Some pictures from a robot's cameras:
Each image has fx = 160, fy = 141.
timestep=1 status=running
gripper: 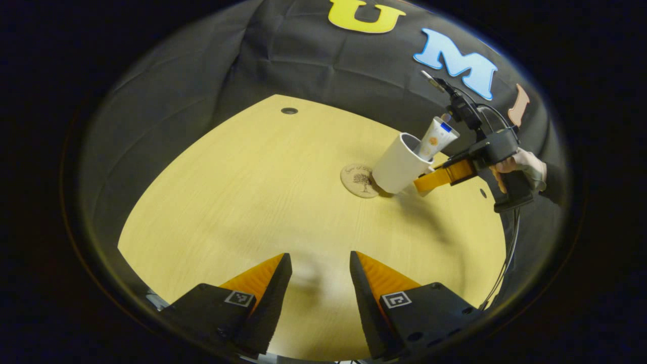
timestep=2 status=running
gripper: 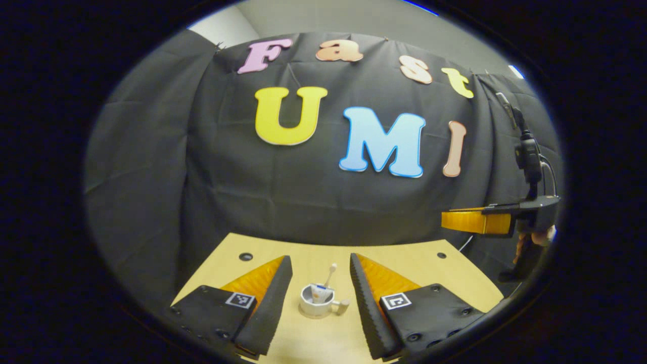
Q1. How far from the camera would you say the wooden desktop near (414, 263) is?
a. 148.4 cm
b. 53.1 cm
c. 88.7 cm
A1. b.

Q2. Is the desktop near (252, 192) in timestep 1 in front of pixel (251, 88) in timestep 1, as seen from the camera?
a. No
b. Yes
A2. b.

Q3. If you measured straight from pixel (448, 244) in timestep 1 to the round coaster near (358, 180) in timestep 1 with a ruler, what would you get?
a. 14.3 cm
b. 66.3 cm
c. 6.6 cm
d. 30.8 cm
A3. d.

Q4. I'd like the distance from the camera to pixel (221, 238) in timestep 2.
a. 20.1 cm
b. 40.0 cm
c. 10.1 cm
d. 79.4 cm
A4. d.

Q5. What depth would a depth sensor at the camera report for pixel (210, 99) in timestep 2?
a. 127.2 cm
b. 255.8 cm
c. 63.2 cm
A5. c.

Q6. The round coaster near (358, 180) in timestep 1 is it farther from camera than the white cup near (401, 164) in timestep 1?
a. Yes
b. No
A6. a.

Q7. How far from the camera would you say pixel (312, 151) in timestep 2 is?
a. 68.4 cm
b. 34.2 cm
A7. a.

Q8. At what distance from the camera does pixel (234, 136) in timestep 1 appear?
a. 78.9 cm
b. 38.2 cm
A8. b.

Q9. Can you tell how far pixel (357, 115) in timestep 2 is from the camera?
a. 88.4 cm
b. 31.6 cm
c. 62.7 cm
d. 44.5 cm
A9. c.

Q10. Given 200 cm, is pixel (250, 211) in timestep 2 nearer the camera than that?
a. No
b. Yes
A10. b.

